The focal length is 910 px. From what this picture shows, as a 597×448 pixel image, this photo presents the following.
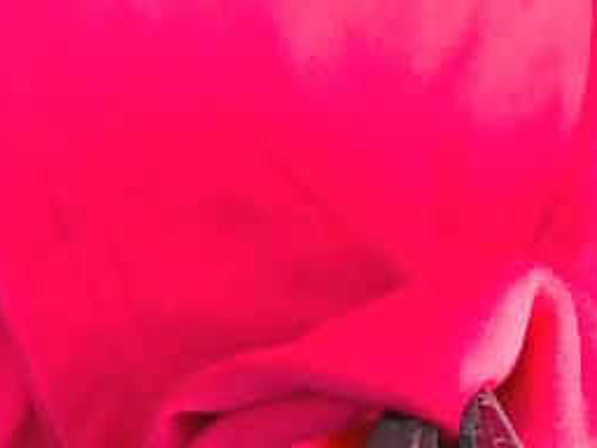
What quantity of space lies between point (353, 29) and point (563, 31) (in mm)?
65

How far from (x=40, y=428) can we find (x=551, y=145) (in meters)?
0.139

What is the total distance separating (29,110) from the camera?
161 mm

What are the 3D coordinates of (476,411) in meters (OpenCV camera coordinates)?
(0.024, 0.026, 0.121)

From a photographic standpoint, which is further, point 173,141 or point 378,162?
point 378,162

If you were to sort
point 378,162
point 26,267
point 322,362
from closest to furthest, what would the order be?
point 322,362
point 26,267
point 378,162

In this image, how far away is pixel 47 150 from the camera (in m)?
0.165

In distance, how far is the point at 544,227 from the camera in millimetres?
238

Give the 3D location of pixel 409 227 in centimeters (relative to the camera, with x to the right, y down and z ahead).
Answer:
(2.6, 0.1, 21.2)

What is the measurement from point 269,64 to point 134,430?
2.96 inches

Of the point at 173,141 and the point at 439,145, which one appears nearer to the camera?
the point at 173,141

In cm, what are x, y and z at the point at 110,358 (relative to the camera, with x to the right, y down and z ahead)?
(-3.4, 2.5, 17.7)

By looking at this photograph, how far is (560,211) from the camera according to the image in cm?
23.8

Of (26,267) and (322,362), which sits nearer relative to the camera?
(322,362)

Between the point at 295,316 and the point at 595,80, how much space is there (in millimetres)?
105

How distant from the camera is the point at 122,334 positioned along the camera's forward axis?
178 mm

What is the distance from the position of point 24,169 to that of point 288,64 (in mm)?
54

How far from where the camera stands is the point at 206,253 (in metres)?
0.186

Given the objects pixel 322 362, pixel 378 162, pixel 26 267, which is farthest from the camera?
pixel 378 162

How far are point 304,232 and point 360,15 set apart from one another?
0.153ft

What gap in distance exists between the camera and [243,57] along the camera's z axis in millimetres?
180

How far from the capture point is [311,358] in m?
0.135

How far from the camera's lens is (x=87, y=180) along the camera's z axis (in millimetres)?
170
